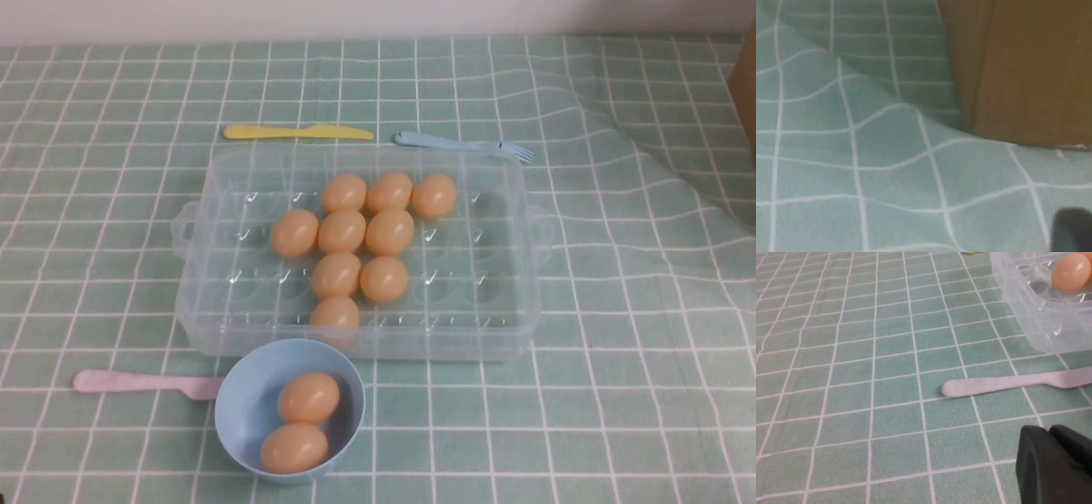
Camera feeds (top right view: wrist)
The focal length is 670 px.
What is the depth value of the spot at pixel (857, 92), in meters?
0.454m
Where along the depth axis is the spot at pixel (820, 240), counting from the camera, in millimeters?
341mm
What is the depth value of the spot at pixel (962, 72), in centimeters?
46.3cm
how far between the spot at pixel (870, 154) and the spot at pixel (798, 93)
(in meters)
0.087m
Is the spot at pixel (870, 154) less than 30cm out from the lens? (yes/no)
No
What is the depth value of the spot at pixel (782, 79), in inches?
18.8in
